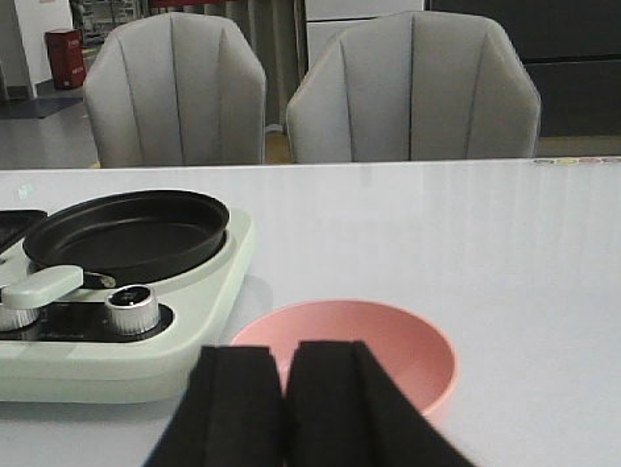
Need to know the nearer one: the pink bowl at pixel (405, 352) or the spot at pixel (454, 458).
The spot at pixel (454, 458)
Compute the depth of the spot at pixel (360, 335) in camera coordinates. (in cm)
About 42.3 centimeters
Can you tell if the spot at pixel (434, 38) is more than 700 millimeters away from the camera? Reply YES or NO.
YES
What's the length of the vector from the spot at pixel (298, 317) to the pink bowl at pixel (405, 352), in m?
About 0.070 meters
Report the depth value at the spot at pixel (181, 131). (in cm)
About 183.6 centimeters
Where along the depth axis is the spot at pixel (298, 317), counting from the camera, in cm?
About 42.3 centimeters
